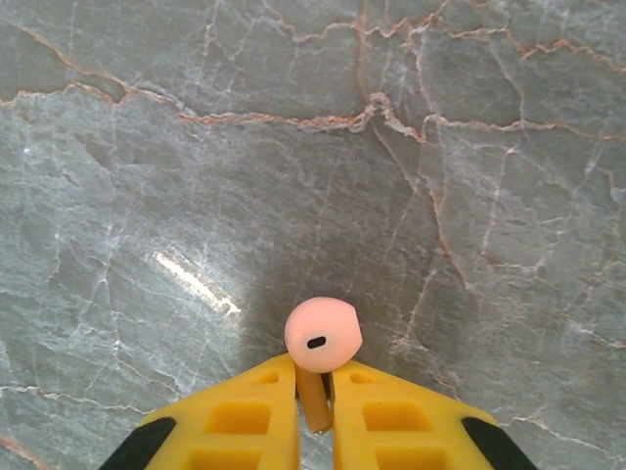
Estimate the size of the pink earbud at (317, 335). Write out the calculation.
True size ~ 1.6 cm
Edges: (285, 343), (358, 326)
Size in pixels = sqrt((358 - 285)**2 + (343 - 326)**2) = 75 px
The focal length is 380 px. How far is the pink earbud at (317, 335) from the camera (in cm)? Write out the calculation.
Depth = focal length * true size / size in pixels = 380 * 1.6 / 75 = 8.1 cm
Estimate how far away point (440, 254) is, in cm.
8.5
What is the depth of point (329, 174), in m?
0.083
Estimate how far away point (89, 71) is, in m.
0.083
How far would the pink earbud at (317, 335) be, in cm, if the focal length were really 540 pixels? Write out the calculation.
Depth = focal length * true size / size in pixels = 540 * 1.6 / 75 = 11.5 cm
